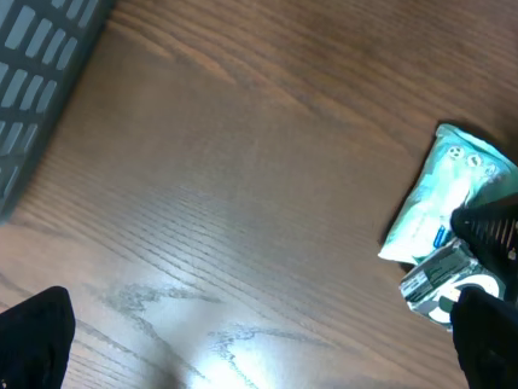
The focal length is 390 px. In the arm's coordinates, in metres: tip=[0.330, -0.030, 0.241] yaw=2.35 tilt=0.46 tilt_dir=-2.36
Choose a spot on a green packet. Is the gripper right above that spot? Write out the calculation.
Green packet: at (469, 176)
Going straight down, the gripper lands at: (257, 213)
Error right in the image: about 0.168 m
Error up in the image: about 0.034 m
Image right, in the arm's axes = (cos(yaw), sin(yaw)) = (cos(2.35), sin(2.35)) = (-0.703, 0.711)
Image up, in the arm's axes = (-sin(yaw), cos(yaw)) = (-0.711, -0.703)
Move = error right * image right + error up * image up = 0.168 * (-0.703, 0.711) + 0.034 * (-0.711, -0.703) = (-0.142, 0.096) m
Target = tip + move = (0.330, -0.030) + (-0.142, 0.096) = (0.188, 0.066) m
Length of the move = sqrt((-0.142)^2 + 0.096^2) = 0.171 m
Lined up (within 0.02 m)? 0.171 >= 0.02, so no
